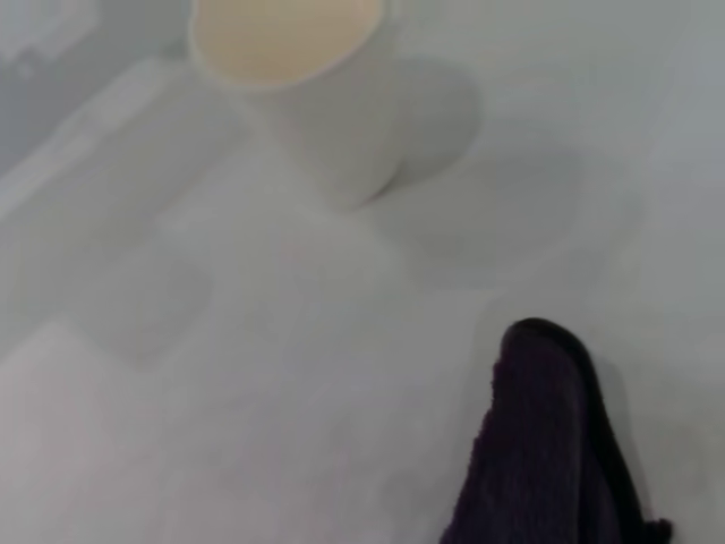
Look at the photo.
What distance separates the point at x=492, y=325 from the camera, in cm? Roughly 25.5 centimetres
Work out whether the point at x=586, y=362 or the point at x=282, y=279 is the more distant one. The point at x=282, y=279
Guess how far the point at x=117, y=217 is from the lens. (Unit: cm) Roughly 32.4 centimetres
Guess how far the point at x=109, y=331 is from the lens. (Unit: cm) Roughly 29.3 centimetres
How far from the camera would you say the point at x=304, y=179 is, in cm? Roughly 28.4 centimetres
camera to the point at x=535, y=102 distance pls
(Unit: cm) Roughly 29.8 centimetres
